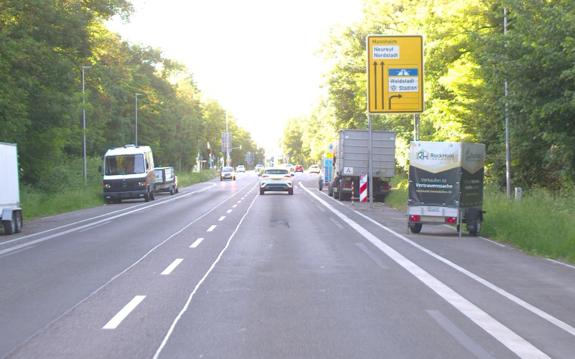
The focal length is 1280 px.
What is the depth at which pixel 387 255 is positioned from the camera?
22661 millimetres

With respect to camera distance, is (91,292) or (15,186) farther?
(15,186)

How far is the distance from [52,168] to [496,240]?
4930 centimetres

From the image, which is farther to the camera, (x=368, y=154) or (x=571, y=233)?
(x=368, y=154)

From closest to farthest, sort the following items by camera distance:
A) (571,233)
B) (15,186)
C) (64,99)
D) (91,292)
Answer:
(91,292) → (571,233) → (15,186) → (64,99)

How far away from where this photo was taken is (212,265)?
19815 mm

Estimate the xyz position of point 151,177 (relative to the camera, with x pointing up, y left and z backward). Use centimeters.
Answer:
(10, 643, -6033)

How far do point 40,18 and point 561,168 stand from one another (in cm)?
3283

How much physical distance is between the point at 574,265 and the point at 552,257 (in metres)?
2.47

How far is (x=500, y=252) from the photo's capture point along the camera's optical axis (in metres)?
24.1

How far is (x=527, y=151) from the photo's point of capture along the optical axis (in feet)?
167

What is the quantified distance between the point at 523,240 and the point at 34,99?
155ft

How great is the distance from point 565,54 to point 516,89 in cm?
1039

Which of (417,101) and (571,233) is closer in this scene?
(571,233)

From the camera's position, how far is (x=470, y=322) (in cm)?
1277

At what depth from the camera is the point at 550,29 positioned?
4309 cm

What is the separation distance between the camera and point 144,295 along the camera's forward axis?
49.9ft

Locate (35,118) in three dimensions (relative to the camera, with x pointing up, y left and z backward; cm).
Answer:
(275, 1143, -5777)

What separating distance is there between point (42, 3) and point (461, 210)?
36.9 metres

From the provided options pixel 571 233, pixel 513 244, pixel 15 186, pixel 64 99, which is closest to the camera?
pixel 571 233

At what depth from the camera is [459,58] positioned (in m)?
58.5

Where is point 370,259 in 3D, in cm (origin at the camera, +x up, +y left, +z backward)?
(-134, -141, -2163)

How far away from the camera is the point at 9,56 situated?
5654 cm
